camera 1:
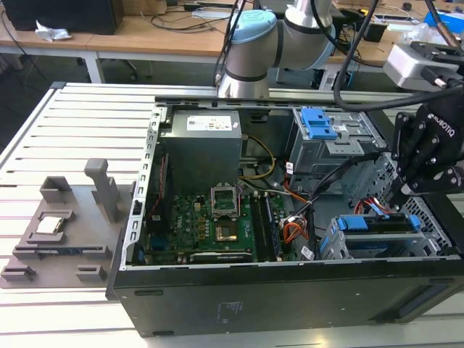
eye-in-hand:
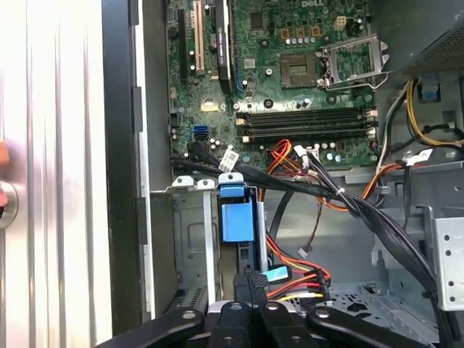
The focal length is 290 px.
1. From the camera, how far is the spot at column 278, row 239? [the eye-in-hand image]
The spot at column 278, row 239 sits about 35.2 centimetres away.
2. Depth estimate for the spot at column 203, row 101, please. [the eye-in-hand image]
The spot at column 203, row 101 sits about 34.8 centimetres away.
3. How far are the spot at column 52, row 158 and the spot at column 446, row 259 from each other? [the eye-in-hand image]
I get 42.7 centimetres.
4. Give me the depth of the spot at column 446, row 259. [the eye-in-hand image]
About 18.7 centimetres.
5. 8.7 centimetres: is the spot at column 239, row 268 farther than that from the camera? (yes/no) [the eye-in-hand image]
yes
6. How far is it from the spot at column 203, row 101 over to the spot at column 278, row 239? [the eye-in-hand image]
About 19.1 centimetres, straight-line.
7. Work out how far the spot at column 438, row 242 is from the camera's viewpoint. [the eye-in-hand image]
18.9 centimetres or so.
